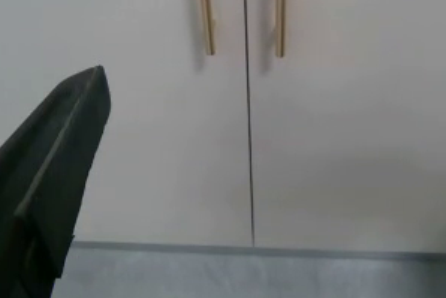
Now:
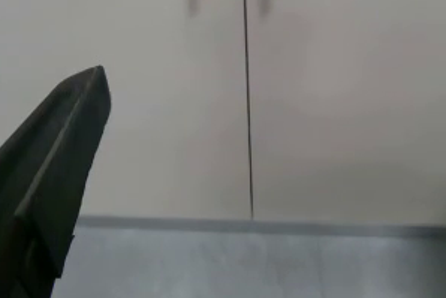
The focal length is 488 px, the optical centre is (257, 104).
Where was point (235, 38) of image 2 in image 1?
[238, 90]
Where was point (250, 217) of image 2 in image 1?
[252, 244]
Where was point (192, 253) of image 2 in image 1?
[197, 275]
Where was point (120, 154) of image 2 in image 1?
[130, 189]
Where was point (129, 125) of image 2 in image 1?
[139, 163]
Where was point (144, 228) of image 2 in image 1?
[151, 251]
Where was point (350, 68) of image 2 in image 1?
[345, 115]
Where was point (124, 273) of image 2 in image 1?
[133, 294]
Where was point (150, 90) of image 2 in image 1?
[159, 134]
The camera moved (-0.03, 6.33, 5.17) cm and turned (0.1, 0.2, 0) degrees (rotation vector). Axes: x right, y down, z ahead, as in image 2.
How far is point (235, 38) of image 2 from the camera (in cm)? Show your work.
In image 1: (238, 90)
Lens distortion: small
Without the rotation = (238, 90) rotated by (-0.1, -0.2, 0) degrees = (236, 91)
Shift in y = 91 − 38 = 53 px
Pixels from centre = 91 − 104 = -13 px
Depth = (focal length × move down − pixels from centre × move ahead) / shift = (488 × 6.33 − (-13) × 5.17) / 53 = (3089.04 − (-67.21)) / 53 = 3156.25 / 53 = 59.6 cm
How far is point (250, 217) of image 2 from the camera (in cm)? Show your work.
In image 1: (252, 244)
Lens distortion: small
Without the rotation = (252, 244) rotated by (-0.1, -0.2, 0) degrees = (250, 245)
Shift in y = 245 − 217 = 28 px
Pixels from centre = 245 − 104 = 141 px
Depth = (focal length × move down − pixels from centre × move ahead) / shift = (488 × 6.33 − 141 × 5.17) / 28 = (3089.04 − 728.97) / 28 = 2360.07 / 28 = 84.3 cm
